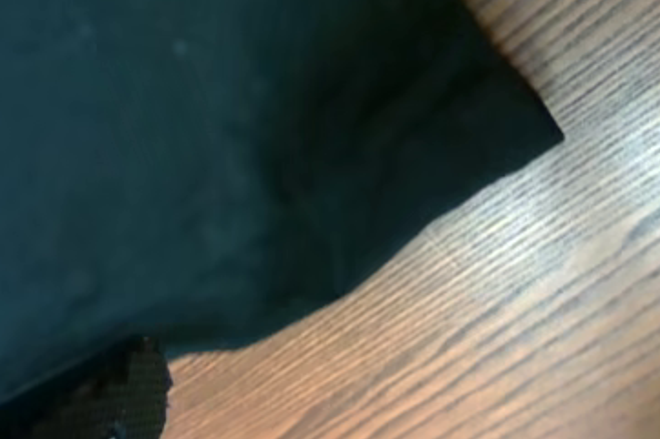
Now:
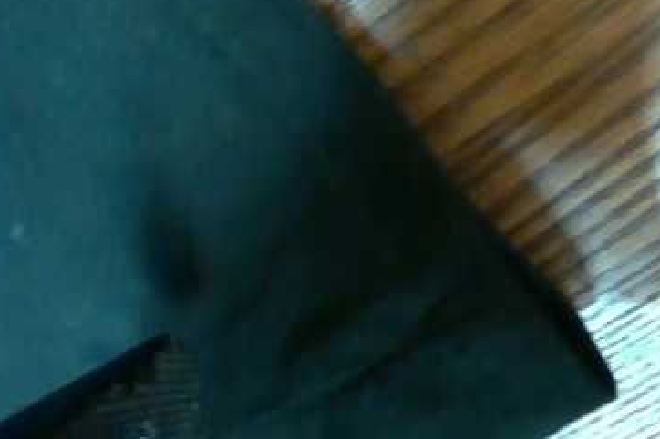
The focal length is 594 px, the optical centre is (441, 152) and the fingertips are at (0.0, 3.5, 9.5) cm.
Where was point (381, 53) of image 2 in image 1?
out of view
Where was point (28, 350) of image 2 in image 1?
[183, 137]
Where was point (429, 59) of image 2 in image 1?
out of view
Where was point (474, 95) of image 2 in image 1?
out of view
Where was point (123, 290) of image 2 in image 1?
[247, 87]
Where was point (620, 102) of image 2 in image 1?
out of view
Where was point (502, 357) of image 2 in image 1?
[495, 110]
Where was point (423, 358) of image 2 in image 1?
[447, 113]
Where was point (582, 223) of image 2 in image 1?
[545, 38]
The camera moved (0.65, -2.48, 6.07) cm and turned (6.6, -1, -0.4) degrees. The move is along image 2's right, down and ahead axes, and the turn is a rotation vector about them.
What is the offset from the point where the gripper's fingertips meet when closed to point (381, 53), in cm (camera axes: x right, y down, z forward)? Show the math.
Match in image 1: out of view, so can't triangulate
Depth by eye ≈ 9.3 cm
Right of the camera = (x − centre x) × depth ÷ focal length = (381 − 441) × 9.3 ÷ 594 = -0.9 cm
Down from the camera = (y − centre y) × depth ÷ focal length = (53 − 152) × 9.3 ÷ 594 = -1.6 cm
Offset = (right, down, depth) − fingertips = (-0.9, -1.6, 9.3) − (0.0, 3.5, 9.5) = (-0.9, -5.1, -0.2) cm
If I closed now, would that point be between the fingertips? no
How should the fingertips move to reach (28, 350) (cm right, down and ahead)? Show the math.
Match in image 1: (183, 137)
Lens distortion: small
Corrected for the turn = (183, 137) rotated by (-6.6, 1, 0.4) degrees = (194, 204)
Shift in x = 194 − 28 = 166 px
Pixels from centre = 194 − 441 = -247 px
Depth = (focal length × move right − pixels from centre × move ahead) ÷ shift = (594 × 0.65 − (-247) × 6.07) ÷ 166 = (386.1 − (-1499.29)) ÷ 166 = 1885.39 ÷ 166 = 11.4 cm
Right of the camera = (x − centre x) × depth ÷ focal length = (28 − 441) × 11.4 ÷ 594 = -7.9 cm
Down from the camera = (y − centre y) × depth ÷ focal length = (350 − 152) × 11.4 ÷ 594 = 3.8 cm
Offset = (right, down, depth) − fingertips = (-7.9, 3.8, 11.4) − (0.0, 3.5, 9.5) = (-7.9, 0.3, 1.9) cm
If I closed now, would that point be between the fingertips? no
